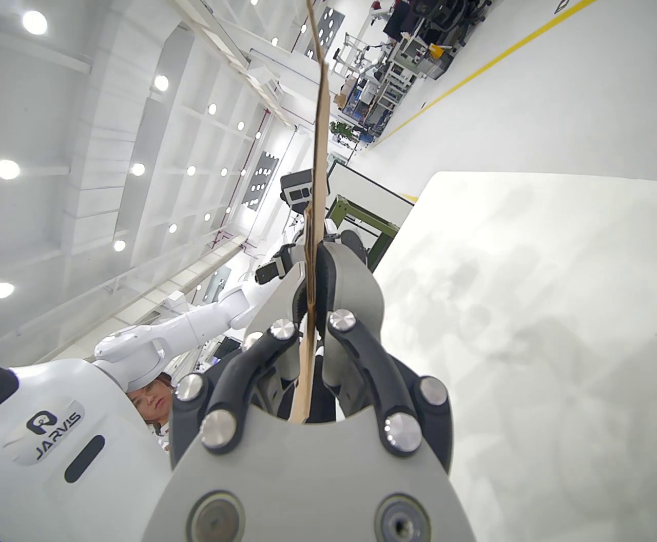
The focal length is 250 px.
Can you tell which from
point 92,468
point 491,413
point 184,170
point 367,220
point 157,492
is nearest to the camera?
point 491,413

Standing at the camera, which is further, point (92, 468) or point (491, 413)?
point (92, 468)

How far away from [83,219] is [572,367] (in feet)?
17.736

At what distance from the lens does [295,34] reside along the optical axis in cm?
539.9

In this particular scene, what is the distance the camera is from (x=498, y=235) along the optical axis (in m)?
0.333

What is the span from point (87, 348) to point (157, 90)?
4.564m

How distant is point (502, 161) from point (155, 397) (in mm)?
2065

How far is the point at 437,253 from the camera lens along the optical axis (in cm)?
46.1

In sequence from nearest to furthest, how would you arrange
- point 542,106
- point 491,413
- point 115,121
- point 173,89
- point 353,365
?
point 353,365
point 491,413
point 542,106
point 115,121
point 173,89

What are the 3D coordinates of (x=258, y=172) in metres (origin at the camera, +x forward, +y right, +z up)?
(6.792, -1.746, 2.292)

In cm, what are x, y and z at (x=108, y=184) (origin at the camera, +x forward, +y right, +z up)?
(384.3, -350.0, 115.0)

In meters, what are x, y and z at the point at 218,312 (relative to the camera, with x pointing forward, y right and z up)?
(0.606, -0.257, -0.142)

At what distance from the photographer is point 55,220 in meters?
3.521

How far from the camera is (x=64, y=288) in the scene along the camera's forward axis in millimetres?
3816

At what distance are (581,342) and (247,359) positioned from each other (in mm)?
271

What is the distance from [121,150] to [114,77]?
3.576ft

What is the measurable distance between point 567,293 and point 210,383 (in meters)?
0.302

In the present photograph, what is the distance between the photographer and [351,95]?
5319 millimetres

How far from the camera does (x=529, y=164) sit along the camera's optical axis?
1.164 metres

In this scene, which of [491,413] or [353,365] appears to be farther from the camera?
[491,413]

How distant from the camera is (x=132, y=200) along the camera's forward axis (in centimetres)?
452.0

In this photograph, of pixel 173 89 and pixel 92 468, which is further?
pixel 173 89

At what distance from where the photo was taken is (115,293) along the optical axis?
471.6 cm
